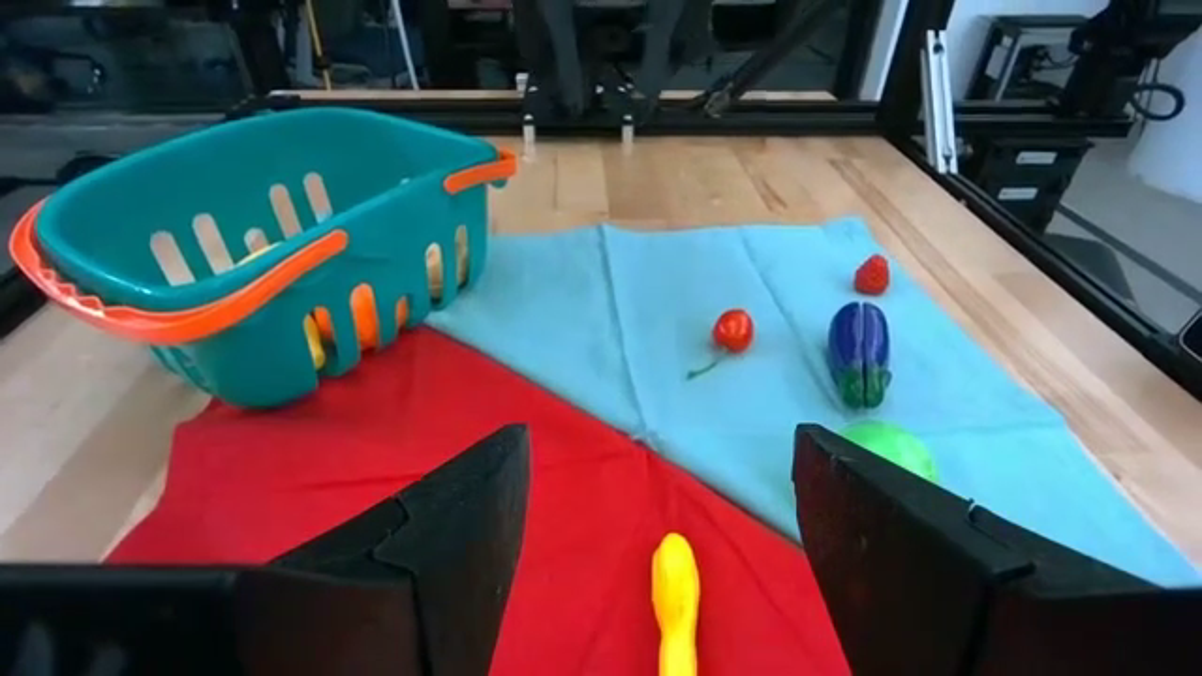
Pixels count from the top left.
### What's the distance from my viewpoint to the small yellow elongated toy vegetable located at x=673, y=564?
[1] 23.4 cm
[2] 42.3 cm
1

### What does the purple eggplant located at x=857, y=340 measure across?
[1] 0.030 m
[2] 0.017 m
1

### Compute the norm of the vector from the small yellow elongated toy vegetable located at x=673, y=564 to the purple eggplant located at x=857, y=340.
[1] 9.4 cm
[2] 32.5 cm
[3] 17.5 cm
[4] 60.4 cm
3

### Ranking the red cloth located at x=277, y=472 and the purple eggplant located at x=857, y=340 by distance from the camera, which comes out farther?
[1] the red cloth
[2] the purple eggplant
2

